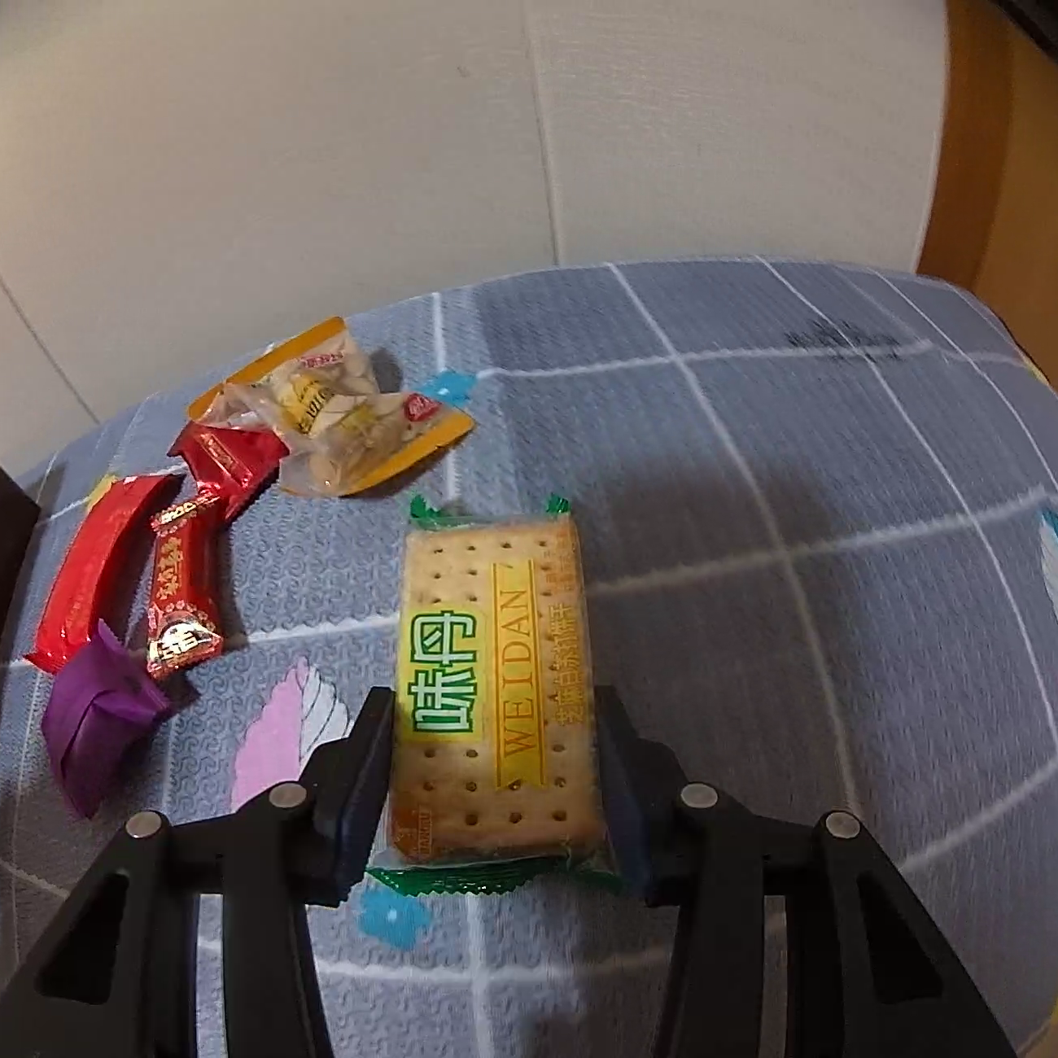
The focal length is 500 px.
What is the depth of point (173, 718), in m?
0.144
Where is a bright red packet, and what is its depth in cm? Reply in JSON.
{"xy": [229, 461], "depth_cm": 19.0}
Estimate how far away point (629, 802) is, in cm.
8.0
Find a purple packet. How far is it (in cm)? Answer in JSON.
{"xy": [107, 703], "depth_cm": 12.4}
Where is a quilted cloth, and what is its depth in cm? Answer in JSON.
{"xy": [867, 560], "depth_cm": 13.4}
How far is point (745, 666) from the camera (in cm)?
12.5
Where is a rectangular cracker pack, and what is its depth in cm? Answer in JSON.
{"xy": [496, 776], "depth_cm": 10.3}
